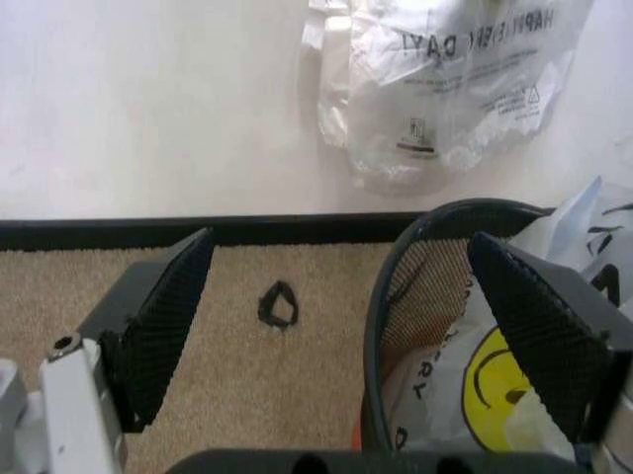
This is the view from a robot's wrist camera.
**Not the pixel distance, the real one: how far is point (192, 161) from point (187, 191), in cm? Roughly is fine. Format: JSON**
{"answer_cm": 5}

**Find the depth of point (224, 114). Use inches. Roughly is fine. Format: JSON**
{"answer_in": 17}

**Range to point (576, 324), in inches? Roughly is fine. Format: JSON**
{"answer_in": 3}

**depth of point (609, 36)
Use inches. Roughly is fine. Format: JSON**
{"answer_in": 16}

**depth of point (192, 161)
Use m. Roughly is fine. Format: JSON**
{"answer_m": 0.46}

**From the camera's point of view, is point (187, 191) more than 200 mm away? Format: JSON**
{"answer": true}

